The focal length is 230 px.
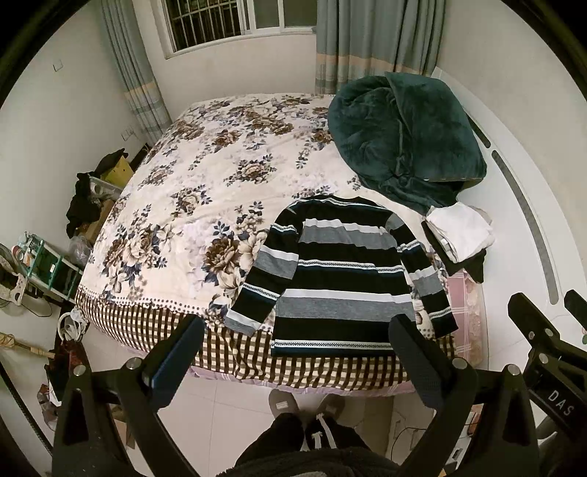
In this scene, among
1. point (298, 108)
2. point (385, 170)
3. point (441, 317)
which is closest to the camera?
point (441, 317)

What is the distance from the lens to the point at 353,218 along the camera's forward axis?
2.543 feet

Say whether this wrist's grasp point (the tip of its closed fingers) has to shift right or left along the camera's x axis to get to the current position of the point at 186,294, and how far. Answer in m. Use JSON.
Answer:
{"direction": "left", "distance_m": 0.354}

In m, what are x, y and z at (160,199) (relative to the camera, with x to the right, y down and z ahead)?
(-0.608, -0.239, 0.877)

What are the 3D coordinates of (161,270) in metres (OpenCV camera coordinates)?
(-0.482, 0.068, 0.715)

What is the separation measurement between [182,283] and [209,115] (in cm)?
114.0

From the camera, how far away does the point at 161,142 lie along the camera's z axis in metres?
1.128

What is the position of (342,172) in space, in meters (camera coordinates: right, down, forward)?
(0.200, -0.326, 0.874)

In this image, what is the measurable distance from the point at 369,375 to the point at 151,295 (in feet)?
2.471

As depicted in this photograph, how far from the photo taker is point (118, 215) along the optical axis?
859 millimetres

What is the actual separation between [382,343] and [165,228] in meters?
0.882

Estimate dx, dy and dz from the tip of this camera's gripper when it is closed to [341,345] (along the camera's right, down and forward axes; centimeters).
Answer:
(13.4, 23.0, 45.5)

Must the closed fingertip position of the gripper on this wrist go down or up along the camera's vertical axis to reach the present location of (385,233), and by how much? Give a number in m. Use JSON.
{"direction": "up", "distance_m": 0.096}

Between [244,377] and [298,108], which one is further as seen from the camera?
[298,108]

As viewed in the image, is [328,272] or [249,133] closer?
[328,272]

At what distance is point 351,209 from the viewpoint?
0.782m

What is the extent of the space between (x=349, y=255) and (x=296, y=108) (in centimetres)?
98.2

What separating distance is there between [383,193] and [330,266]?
15.50 inches

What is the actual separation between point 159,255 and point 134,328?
0.297 meters

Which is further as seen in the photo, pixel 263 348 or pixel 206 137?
pixel 206 137

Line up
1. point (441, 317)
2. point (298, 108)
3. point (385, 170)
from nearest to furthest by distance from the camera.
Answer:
1. point (441, 317)
2. point (385, 170)
3. point (298, 108)

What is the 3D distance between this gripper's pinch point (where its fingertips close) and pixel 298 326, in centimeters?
52.0

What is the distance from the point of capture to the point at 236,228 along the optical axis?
783mm

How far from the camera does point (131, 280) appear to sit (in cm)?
69.6

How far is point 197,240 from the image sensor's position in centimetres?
76.8

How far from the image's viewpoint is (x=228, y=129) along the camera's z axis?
1.085 meters

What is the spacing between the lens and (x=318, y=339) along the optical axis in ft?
1.963
